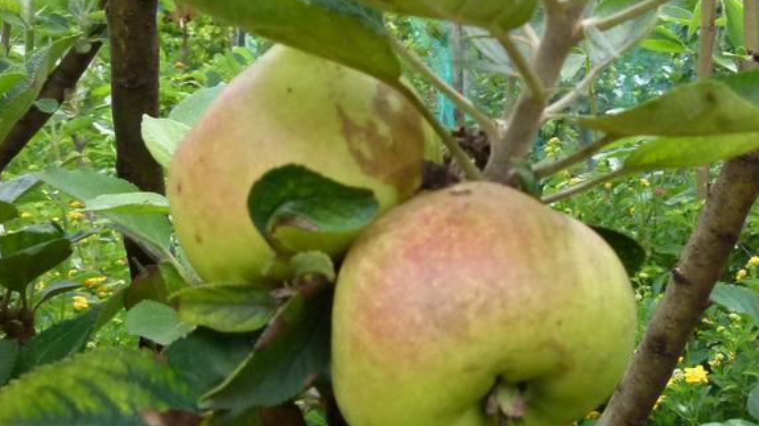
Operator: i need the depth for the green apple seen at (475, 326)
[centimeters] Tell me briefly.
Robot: Estimated at 32.8 cm.
